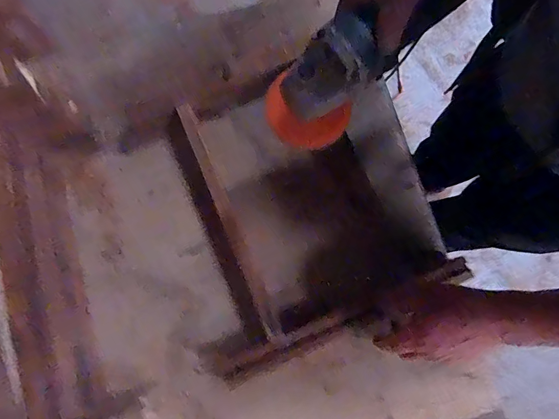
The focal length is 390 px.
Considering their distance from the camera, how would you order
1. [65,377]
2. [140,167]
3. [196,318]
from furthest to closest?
[140,167] → [196,318] → [65,377]

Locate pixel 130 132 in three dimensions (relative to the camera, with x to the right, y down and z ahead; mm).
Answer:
(-204, -107, 549)

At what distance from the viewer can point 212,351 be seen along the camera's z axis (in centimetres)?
47.8

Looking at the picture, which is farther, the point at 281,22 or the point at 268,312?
the point at 281,22

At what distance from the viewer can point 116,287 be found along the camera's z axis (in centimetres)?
51.8

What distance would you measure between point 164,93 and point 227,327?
0.329 metres

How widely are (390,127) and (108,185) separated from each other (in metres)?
0.397

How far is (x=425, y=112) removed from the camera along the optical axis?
1232 millimetres

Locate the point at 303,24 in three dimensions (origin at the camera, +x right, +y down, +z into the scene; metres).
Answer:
(0.036, -0.269, 0.564)

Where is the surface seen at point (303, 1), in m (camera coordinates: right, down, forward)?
(0.036, -0.309, 0.575)

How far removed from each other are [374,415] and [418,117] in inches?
39.68

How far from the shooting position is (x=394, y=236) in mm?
510

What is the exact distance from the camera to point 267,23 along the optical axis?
576mm

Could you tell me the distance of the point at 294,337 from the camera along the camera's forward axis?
0.473 meters

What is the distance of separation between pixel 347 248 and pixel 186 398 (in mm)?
274

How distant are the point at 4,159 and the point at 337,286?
1.365ft

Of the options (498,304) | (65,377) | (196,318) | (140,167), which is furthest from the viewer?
(140,167)

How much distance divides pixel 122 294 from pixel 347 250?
0.984 ft

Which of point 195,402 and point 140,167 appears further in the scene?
point 140,167

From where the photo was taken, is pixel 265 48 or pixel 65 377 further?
pixel 265 48

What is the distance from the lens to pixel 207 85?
0.563m

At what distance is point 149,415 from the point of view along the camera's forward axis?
18.49 inches

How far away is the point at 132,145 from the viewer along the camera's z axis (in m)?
0.551
